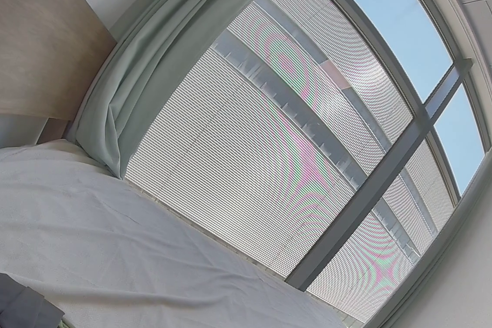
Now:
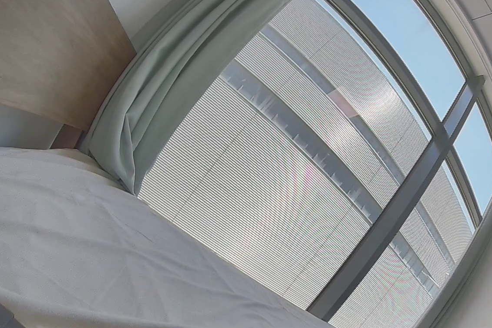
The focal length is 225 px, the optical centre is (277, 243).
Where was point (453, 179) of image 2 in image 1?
[432, 157]
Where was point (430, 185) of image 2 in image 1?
[412, 160]
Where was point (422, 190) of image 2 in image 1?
[401, 165]
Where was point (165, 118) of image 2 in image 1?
[146, 102]
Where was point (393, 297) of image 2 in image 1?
[372, 265]
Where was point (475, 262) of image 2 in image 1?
[456, 235]
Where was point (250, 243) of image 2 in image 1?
[233, 214]
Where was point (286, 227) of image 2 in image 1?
[267, 199]
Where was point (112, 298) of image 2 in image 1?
[111, 276]
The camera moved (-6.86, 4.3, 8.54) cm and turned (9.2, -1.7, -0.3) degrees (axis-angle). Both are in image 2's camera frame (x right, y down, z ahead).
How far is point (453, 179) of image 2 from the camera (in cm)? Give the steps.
Match in image 1: (432, 157)
Lens distortion: too large to triangulate
Depth ≈ 152.4 cm
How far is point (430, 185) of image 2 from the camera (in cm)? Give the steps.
Match in image 1: (412, 160)
Lens distortion: too large to triangulate
Depth ≈ 144.2 cm
